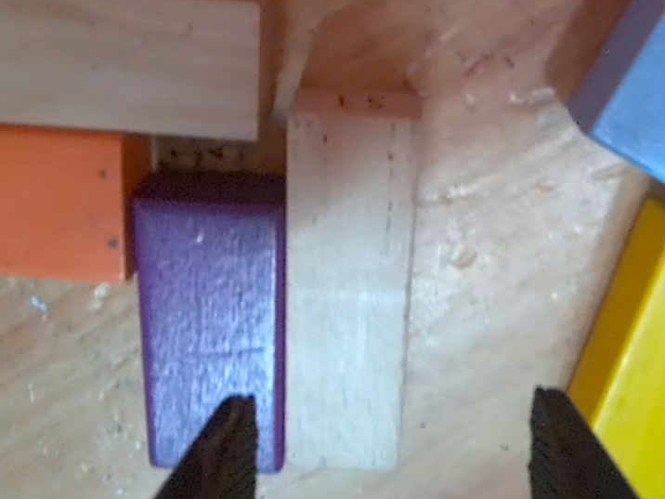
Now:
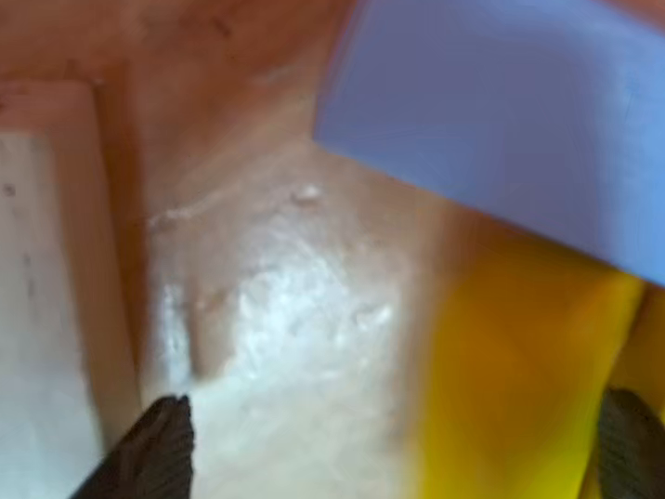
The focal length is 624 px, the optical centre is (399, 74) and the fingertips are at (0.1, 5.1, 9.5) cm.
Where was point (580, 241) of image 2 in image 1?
out of view
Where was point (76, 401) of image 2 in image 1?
[396, 313]
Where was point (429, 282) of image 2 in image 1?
[623, 258]
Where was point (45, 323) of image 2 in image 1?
[390, 253]
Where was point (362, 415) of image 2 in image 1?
[561, 360]
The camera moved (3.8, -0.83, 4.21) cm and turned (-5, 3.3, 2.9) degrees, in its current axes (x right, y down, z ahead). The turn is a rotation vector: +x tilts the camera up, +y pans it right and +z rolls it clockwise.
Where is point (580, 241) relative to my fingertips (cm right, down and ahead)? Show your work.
Same point in image 1: out of view, so can't triangulate
Depth ≈ 8.0 cm
Right of the camera ≈ 2.3 cm
Down from the camera ≈ 2.0 cm
From the fingertips = (right, down, depth) - fingertips = (2.3, 2.0, 8.0) - (0.1, 5.1, 9.5) = (2.2, -3.1, -1.5) cm
Would the fingertips close on that exact spot? no
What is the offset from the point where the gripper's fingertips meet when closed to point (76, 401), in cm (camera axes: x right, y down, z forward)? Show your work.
Same point in image 1: (396, 313)
Lens distortion: small
With the camera's turn undone = (396, 313) rotated by (5, -3.3, -2.9) degrees = (371, 253)
Shift in x = 371 - 76 = 295 px
Pixels from centre = 371 - 399 = -28 px
Depth = (focal length · move right - pixels from centre · move ahead) / shift = (624 · 3.8 - (-28) · 4.21) / 295 = (2371.2 - (-117.88)) / 295 = 2489.08 / 295 = 8.4 cm
Right of the camera ≈ -4.4 cm
Down from the camera ≈ 4.1 cm
From the fingertips = (right, down, depth) - fingertips = (-4.4, 4.1, 8.4) - (0.1, 5.1, 9.5) = (-4.5, -1.0, -1.1) cm
Would the fingertips close on that exact spot? maybe
